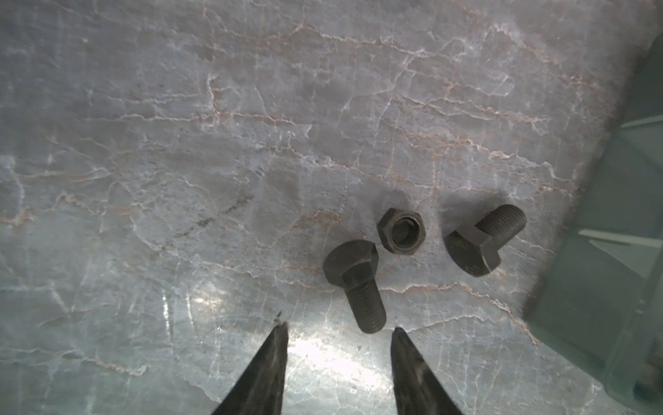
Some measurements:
### how wide would u say the black nut located at (x=401, y=231) is
roughly 2.4 cm

### How far does the camera sit from the short hex screw located at (x=473, y=244)?
roughly 11.0 cm

